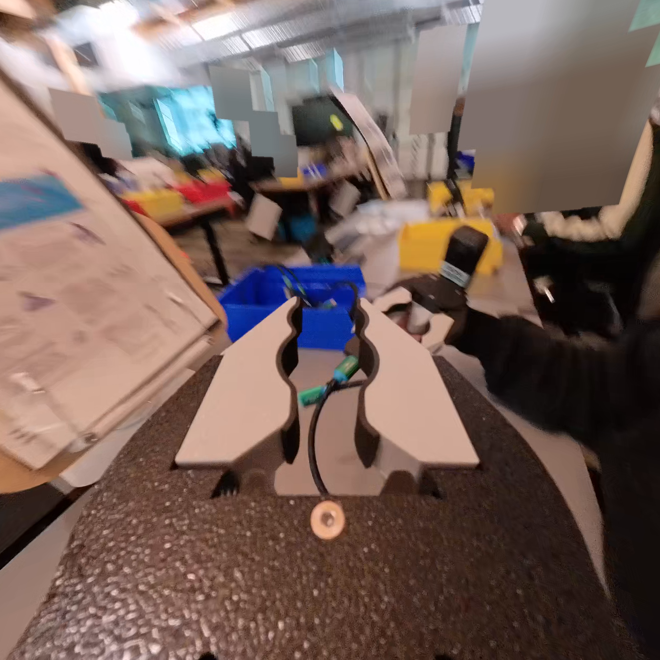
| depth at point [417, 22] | 4.22 metres |
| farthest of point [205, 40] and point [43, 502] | point [205, 40] |
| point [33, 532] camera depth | 0.33 metres |
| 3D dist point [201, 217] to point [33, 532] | 2.08 metres |
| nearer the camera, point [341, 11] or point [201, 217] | point [201, 217] |
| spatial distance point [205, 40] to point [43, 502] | 7.33 metres |
